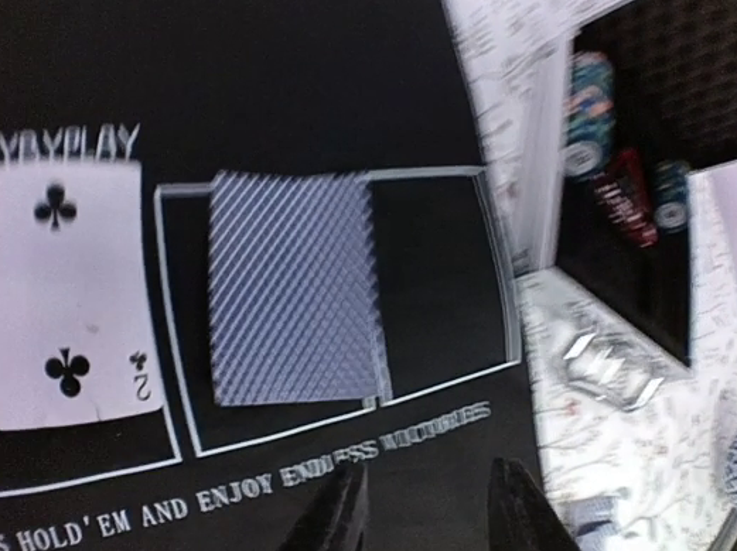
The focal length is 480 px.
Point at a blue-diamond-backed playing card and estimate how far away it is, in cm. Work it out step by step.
Pixel: (296, 331)
Edge pixels: (290, 179), (302, 402)
Apparent size = √((302 − 290)² + (402 − 179)²) = 223 px
Actual size ≈ 8.5 cm
Depth = focal length × actual size / apparent size = 480 × 8.5 / 223 = 18.3 cm
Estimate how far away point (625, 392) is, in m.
0.31
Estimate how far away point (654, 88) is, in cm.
36.8
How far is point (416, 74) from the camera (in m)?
0.24
